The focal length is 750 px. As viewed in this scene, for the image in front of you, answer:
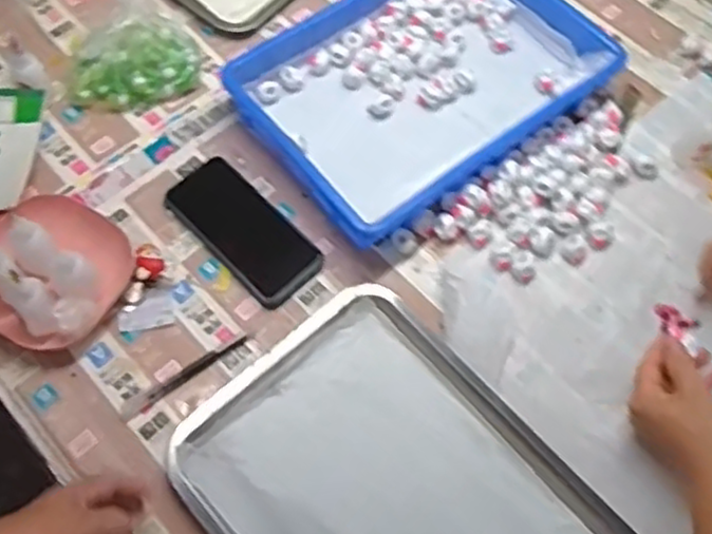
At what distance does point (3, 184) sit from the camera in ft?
2.27

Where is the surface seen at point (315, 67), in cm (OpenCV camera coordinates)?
(-4.4, -21.6, 80.3)

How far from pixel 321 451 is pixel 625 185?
1.347 ft

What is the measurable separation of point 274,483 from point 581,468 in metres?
0.26

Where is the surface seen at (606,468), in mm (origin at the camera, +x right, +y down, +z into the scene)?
(209, 168, 675)

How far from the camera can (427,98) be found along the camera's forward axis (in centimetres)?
80.6

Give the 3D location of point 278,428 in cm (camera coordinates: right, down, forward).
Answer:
(-6.9, 14.0, 66.1)

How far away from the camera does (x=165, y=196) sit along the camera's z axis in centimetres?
73.1

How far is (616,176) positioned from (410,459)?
0.36m

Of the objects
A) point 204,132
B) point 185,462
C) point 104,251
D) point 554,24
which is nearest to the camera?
point 185,462

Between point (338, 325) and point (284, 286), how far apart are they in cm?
6.4

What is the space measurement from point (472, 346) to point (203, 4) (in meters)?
0.47

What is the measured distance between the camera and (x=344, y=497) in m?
0.66

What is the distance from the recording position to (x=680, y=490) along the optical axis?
660 mm

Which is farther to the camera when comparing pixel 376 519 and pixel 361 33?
pixel 361 33

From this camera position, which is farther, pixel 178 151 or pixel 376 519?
pixel 178 151

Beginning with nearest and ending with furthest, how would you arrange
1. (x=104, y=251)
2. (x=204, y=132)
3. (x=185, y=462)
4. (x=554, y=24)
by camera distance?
(x=185, y=462)
(x=104, y=251)
(x=204, y=132)
(x=554, y=24)

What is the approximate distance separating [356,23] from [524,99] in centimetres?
19.8

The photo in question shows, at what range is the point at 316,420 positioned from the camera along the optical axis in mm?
673

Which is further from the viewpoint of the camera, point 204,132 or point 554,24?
point 554,24

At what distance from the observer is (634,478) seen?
670 mm

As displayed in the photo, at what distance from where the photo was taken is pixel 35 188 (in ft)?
2.32

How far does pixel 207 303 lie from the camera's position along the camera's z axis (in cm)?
69.4
